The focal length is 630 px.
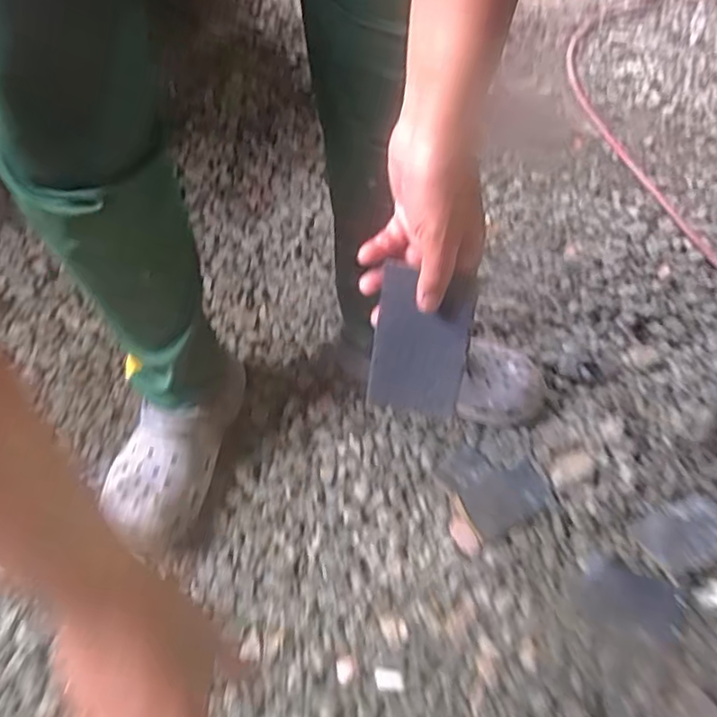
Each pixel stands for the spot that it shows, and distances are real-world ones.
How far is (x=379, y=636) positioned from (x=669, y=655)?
314mm

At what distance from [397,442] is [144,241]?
1.348 feet

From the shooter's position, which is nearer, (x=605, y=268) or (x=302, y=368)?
(x=302, y=368)

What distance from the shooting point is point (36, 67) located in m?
0.46

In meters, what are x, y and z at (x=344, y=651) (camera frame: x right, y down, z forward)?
(-0.016, 0.318, 0.684)

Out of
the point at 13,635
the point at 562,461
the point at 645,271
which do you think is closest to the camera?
the point at 13,635

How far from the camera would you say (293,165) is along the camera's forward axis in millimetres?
1175

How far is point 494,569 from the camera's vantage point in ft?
2.38

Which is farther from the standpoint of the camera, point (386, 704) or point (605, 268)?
point (605, 268)

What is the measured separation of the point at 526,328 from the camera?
953 mm

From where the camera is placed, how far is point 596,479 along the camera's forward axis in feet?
2.60

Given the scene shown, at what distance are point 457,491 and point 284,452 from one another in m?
0.23

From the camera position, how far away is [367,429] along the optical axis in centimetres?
84.8

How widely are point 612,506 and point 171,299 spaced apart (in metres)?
0.57

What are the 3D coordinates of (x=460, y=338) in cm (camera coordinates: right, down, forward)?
(7.5, -1.5, 46.3)

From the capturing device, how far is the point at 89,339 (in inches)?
35.62

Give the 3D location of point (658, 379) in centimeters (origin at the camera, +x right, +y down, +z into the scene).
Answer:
(41.8, 2.9, 88.2)

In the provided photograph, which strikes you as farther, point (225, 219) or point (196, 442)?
point (225, 219)

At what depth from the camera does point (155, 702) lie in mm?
320

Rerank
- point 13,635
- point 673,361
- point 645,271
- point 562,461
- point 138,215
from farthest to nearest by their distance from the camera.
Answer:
1. point 645,271
2. point 673,361
3. point 562,461
4. point 13,635
5. point 138,215

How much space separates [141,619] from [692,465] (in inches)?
28.72

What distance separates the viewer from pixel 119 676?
0.31 metres

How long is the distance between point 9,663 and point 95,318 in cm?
46.6
